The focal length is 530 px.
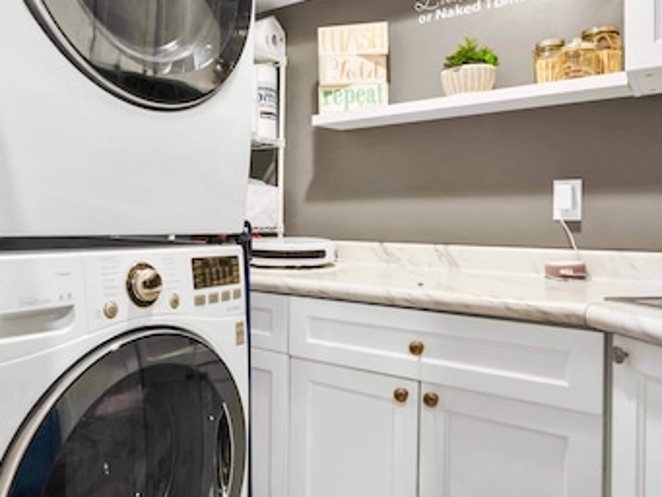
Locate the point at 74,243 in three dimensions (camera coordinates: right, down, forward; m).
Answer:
(-0.47, -0.01, 0.91)

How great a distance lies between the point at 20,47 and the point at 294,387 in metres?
1.06

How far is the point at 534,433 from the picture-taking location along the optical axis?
3.88 ft

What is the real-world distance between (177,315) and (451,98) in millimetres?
1186

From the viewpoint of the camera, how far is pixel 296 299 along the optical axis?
143cm

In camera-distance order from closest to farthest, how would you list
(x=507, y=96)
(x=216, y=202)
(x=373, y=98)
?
(x=216, y=202)
(x=507, y=96)
(x=373, y=98)

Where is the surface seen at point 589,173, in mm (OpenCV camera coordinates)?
(773, -239, 1752)

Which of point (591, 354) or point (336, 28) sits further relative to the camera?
point (336, 28)

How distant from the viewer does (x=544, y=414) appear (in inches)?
46.0

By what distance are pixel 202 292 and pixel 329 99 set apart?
1.20 meters

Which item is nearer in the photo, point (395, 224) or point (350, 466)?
point (350, 466)

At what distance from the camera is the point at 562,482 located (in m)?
1.16

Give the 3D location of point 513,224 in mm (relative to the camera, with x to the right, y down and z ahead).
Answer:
(583, -90, 1857)

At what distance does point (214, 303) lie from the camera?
1.02m

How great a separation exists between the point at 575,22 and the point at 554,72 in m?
0.24

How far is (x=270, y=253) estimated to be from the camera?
5.68 feet

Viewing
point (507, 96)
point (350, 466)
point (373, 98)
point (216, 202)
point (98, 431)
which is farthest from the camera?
point (373, 98)

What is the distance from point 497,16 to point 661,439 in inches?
54.5

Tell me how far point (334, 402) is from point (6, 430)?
2.76ft

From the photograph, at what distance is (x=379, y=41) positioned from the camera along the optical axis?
1.94 metres

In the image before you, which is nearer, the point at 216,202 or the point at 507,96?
the point at 216,202

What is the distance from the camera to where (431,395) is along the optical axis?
49.8 inches

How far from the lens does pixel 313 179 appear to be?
7.30ft
